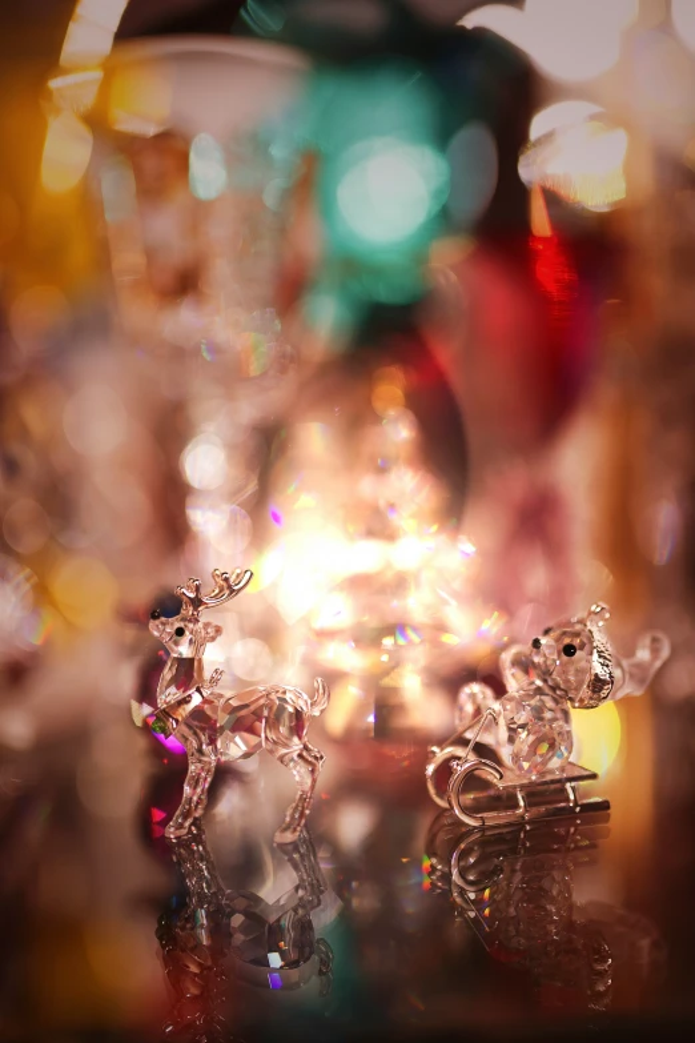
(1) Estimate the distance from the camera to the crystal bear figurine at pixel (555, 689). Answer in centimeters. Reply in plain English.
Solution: From the viewpoint of this photo, the crystal bear figurine at pixel (555, 689) is 27.6 centimeters away.
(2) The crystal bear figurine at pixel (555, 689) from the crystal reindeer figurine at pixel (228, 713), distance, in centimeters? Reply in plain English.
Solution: A straight line from the crystal bear figurine at pixel (555, 689) to the crystal reindeer figurine at pixel (228, 713) would be 6.4 centimeters long.
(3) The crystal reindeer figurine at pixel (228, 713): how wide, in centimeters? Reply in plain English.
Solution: Width-wise, the crystal reindeer figurine at pixel (228, 713) comes in at 3.1 centimeters.
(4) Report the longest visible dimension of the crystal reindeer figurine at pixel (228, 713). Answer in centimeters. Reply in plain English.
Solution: At full length, the crystal reindeer figurine at pixel (228, 713) measures close to 5.3 centimeters.
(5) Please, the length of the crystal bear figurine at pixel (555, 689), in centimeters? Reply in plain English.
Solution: In real life, the crystal bear figurine at pixel (555, 689) is about 4.1 centimeters long.
